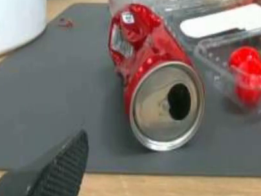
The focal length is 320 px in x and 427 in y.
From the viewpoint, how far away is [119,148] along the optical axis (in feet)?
0.778

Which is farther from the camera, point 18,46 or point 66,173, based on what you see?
point 18,46

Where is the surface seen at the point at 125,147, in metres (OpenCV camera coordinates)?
(-0.002, 0.027, 0.238)

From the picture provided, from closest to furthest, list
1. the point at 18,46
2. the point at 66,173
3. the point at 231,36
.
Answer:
the point at 66,173 → the point at 231,36 → the point at 18,46

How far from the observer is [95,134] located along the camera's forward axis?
25.4cm

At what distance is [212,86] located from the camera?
0.299m

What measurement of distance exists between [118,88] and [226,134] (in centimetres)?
11.8

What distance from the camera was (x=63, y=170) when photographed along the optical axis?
10.4 cm

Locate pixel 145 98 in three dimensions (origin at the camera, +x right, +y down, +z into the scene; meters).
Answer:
(0.011, 0.001, 0.214)

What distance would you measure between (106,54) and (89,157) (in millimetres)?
172

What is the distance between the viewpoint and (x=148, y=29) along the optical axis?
29.7 cm

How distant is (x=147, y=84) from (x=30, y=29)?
262mm

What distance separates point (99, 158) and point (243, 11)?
10.48 inches

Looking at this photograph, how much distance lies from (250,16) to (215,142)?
212 mm

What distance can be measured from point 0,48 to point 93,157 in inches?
8.74

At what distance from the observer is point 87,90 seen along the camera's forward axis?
0.316 metres

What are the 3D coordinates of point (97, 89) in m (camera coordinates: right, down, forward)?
(-0.030, -0.006, 0.317)

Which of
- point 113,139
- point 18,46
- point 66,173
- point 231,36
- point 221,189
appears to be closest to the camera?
point 66,173

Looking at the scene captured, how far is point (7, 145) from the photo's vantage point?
0.253 metres

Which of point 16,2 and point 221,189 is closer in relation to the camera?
point 221,189

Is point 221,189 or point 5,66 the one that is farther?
point 5,66

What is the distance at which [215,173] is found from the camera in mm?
203

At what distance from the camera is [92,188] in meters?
0.208
